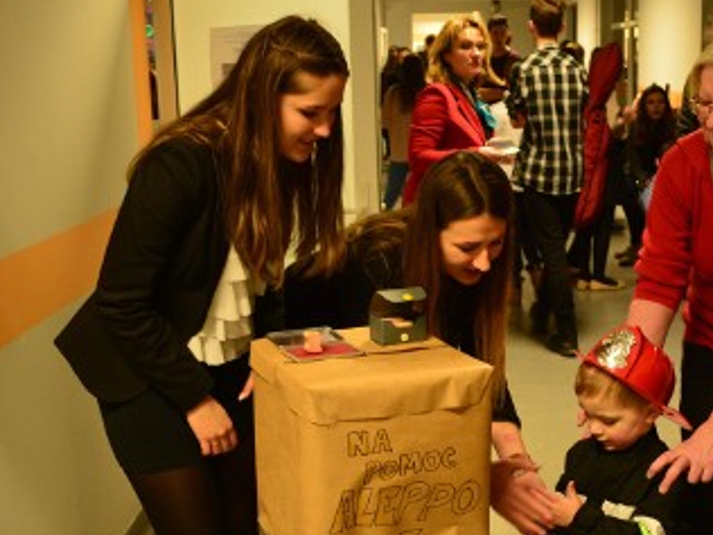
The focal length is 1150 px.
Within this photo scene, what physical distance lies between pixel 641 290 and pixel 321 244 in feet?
1.92

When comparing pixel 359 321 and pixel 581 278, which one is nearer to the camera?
pixel 359 321

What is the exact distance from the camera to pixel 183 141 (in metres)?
1.71

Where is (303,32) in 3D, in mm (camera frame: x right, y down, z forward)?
(-76, -343, 1711)

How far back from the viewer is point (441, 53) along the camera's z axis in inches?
162

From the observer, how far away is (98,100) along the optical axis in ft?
9.30

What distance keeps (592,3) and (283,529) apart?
10.6 metres

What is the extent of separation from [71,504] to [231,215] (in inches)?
44.5

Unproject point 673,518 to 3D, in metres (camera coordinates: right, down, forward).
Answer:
(0.46, 0.36, 1.62)

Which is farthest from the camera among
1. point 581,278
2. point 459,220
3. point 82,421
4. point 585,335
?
point 581,278

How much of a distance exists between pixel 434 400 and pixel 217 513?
777 millimetres

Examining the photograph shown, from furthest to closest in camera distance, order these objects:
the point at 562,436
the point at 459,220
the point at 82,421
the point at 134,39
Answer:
the point at 562,436, the point at 134,39, the point at 82,421, the point at 459,220

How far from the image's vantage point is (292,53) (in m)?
1.69

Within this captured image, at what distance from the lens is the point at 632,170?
638 centimetres

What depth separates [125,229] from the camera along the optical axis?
168cm

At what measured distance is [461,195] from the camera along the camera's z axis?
1.65 meters

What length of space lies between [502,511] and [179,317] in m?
0.57

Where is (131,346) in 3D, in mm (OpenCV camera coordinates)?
(-324, 115, 1702)

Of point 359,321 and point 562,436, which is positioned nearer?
point 359,321

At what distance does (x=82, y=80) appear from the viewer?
2726 millimetres

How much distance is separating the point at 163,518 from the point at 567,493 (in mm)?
639

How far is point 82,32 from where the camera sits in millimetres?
2754

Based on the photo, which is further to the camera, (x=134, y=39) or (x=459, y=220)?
(x=134, y=39)
